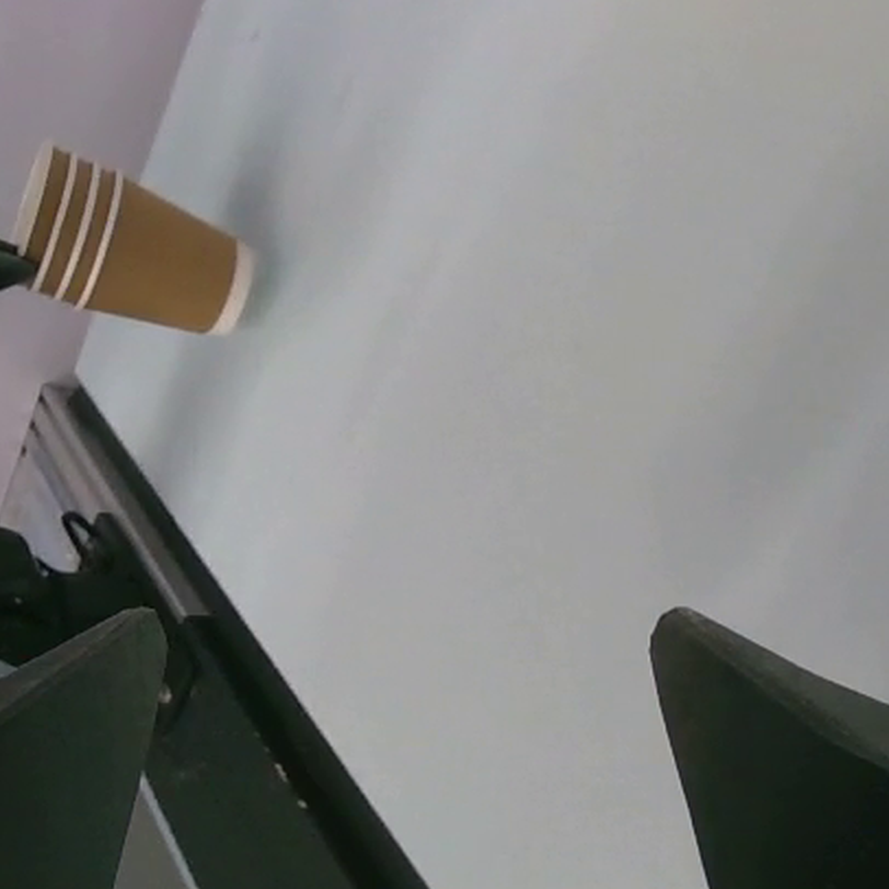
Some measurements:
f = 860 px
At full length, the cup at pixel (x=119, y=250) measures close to 133 millimeters.
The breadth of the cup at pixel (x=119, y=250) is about 72 millimeters.
